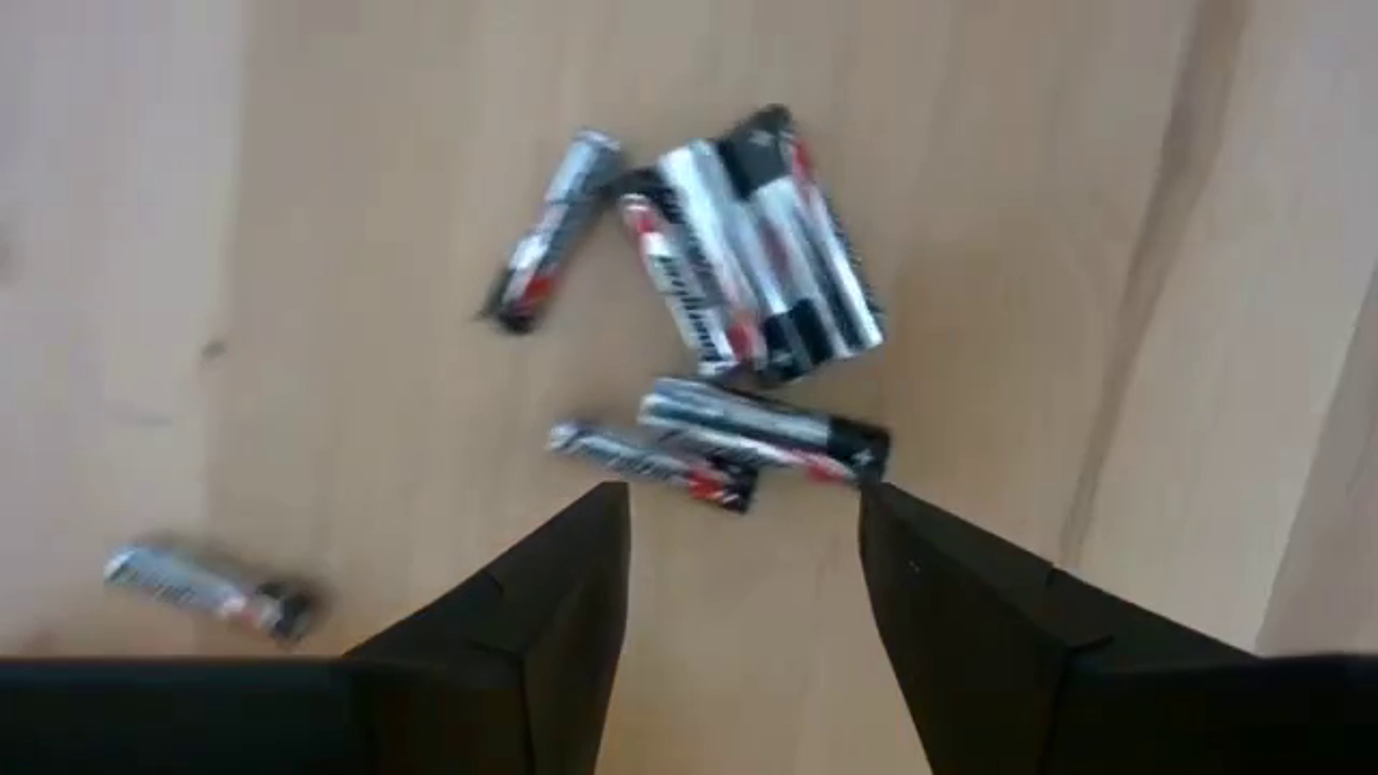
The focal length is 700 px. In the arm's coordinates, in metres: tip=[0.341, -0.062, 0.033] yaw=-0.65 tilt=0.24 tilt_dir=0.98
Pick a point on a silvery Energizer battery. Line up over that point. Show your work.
Silvery Energizer battery: at (524, 287)
Going straight down, the gripper lands at: (747, 470)
Gap right in the image ≈ -0.046 m
Gap up in the image ≈ 0.037 m
Image right, in the arm's axes = (cos(yaw), sin(yaw)) = (cos(-0.65), sin(-0.65)) = (0.796, -0.605)
Image up, in the arm's axes = (-sin(yaw), cos(yaw)) = (0.605, 0.796)
Move = gap right · image right + gap up · image up = -0.046 · (0.796, -0.605) + 0.037 · (0.605, 0.796) = (-0.014, 0.057) m
Goal = tip + move = (0.341, -0.062) + (-0.014, 0.057) = (0.327, -0.005) m
Length of the move = √((-0.014)² + 0.057²) = 0.059 m
Already lined up (within 0.02 m)? 0.059 ≥ 0.02, so no
